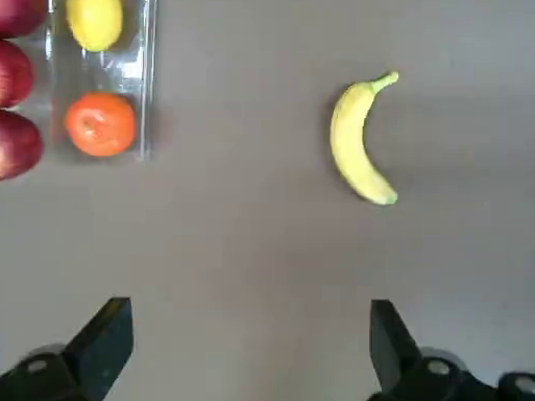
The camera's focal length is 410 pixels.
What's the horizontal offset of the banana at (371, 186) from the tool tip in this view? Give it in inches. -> Around 5.1 in right.
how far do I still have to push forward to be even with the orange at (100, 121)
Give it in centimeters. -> Around 29.8 cm to go.
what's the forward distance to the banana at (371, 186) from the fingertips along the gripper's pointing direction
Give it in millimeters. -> Still 382 mm.
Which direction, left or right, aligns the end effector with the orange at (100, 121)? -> Pretty sure it's left.
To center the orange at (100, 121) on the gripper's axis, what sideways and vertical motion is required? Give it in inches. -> It's 7.5 in left and 2.8 in up.
